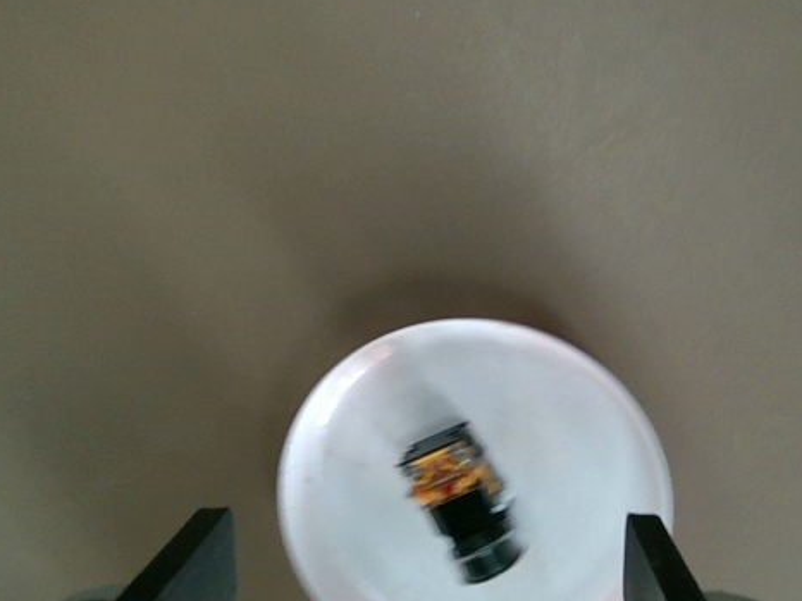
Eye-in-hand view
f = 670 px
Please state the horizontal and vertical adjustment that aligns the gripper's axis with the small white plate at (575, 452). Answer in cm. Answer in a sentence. Aligning the claw with the small white plate at (575, 452) in gripper coordinates takes 5.7 cm to the right and 3.5 cm down.
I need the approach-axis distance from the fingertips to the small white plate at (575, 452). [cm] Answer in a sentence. Depth-wise, along the approach, the small white plate at (575, 452) lies in front of the fingers by 14.5 cm.
